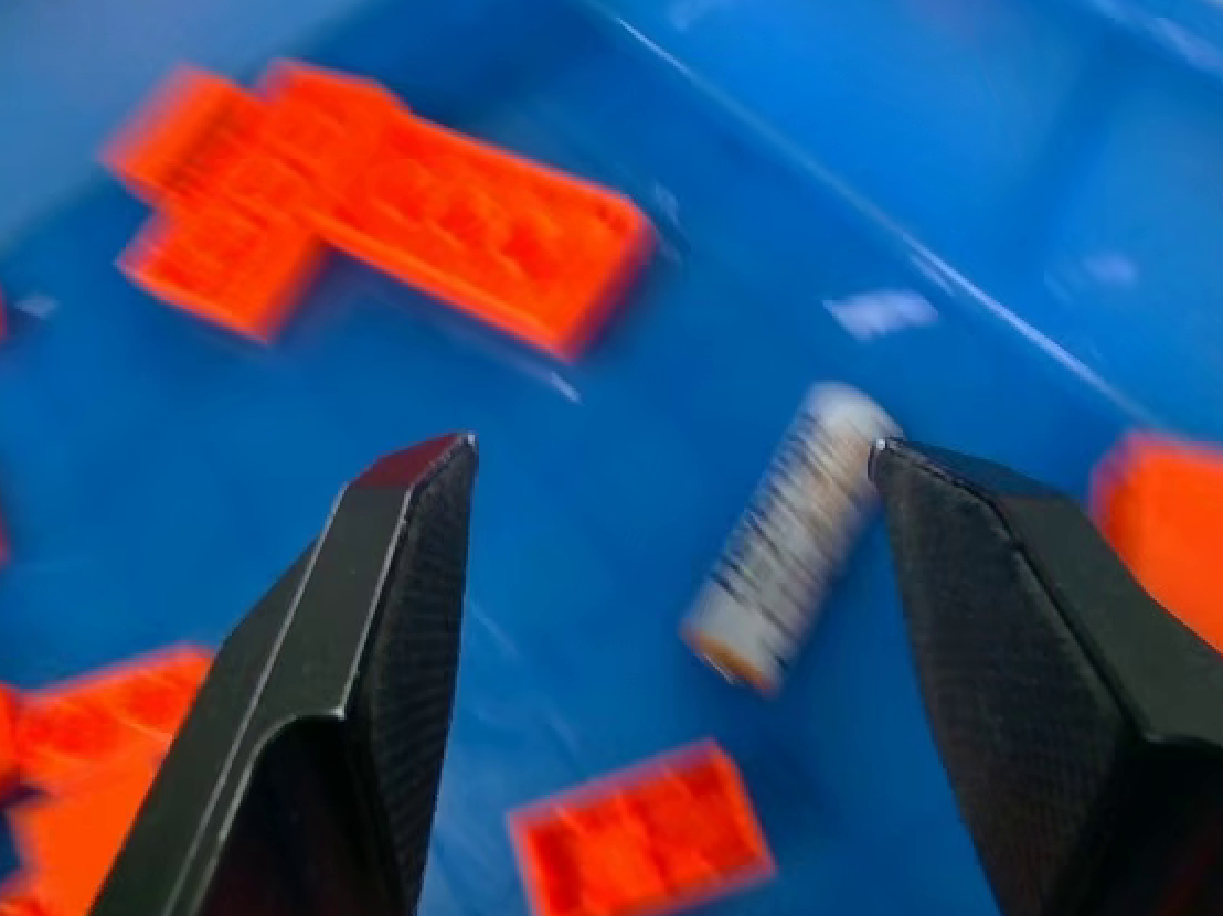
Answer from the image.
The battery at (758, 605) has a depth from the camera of 13 centimeters.
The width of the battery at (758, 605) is 2 centimeters.
